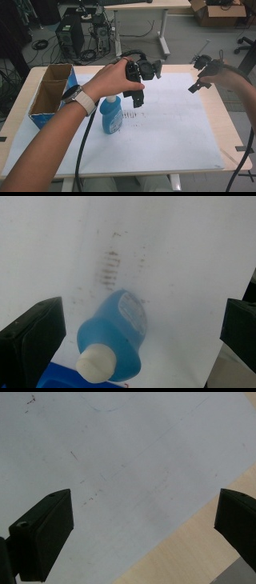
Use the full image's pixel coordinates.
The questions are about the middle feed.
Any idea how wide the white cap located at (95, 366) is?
0.032 m.
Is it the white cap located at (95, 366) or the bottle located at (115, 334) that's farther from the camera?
The bottle.
